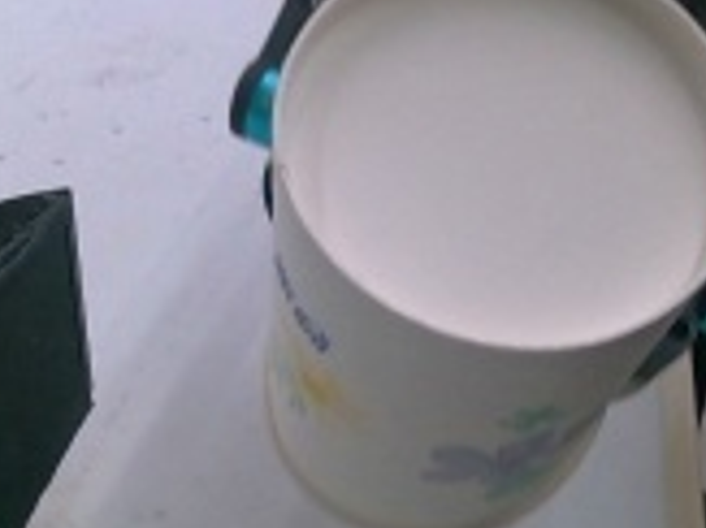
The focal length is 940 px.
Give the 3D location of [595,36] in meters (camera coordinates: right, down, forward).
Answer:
(0.031, -0.029, 0.118)

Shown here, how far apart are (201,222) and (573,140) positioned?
0.213 meters

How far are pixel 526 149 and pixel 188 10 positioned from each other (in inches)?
13.32

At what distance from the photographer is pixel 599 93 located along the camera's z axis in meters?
0.111

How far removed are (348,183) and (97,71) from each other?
11.38 inches

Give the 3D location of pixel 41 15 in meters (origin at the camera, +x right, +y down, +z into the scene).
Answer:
(-0.130, -0.105, 0.392)

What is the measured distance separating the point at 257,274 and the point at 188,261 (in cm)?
2.2

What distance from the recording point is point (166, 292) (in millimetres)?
279

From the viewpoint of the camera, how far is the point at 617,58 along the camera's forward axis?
4.55 inches

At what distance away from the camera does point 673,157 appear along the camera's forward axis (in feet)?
0.342

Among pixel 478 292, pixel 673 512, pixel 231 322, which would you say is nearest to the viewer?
pixel 478 292

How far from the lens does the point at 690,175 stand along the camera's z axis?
103 mm

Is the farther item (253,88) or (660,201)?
(253,88)

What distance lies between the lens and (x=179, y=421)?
0.799 feet

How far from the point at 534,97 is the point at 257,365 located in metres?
0.166

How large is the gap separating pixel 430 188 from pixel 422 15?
0.030 meters

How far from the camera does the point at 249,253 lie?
0.297m

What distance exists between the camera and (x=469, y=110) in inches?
4.28

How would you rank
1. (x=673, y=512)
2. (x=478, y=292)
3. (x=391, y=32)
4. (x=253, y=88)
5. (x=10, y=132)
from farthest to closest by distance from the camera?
(x=10, y=132) > (x=673, y=512) > (x=253, y=88) > (x=391, y=32) > (x=478, y=292)

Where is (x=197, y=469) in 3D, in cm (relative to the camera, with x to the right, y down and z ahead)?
(-3.8, 5.0, 23.4)

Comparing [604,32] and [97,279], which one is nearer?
[604,32]

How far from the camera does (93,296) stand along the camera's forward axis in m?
0.273

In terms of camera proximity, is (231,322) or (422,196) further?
(231,322)
